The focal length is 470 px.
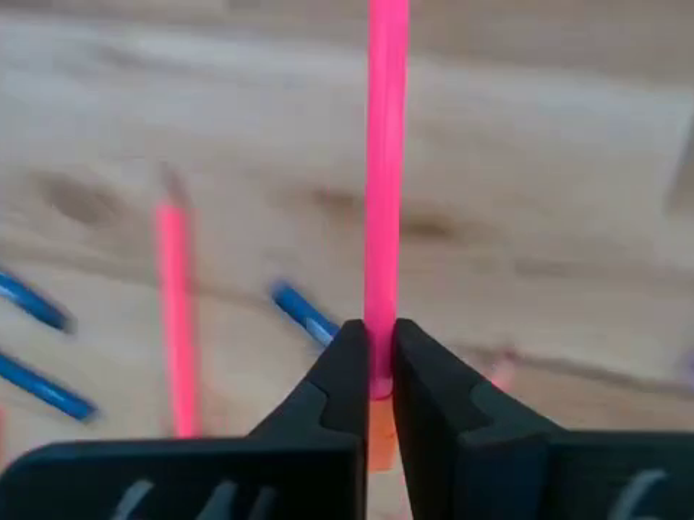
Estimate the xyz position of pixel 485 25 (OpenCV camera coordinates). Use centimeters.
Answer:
(3.9, -6.7, 13.4)

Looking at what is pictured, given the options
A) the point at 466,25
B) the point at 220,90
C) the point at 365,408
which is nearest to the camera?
the point at 365,408

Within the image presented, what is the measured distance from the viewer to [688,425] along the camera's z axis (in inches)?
6.08

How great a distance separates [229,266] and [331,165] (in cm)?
5.6

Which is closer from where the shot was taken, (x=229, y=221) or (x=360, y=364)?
(x=360, y=364)

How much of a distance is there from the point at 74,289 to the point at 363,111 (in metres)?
0.144

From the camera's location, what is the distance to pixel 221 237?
0.173 metres

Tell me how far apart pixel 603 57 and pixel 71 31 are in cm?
17.4

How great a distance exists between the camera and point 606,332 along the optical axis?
0.152 metres

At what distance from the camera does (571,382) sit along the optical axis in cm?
15.9

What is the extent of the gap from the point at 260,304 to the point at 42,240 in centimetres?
10.0

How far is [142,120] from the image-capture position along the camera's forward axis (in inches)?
6.57

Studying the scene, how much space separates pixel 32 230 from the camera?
0.193 meters

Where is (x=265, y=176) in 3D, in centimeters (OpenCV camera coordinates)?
(-2.8, -2.9, 16.3)

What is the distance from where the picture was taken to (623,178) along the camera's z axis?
5.40 inches

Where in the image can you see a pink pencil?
(383, 159)

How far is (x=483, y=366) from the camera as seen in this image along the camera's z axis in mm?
165

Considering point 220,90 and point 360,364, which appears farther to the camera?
point 220,90
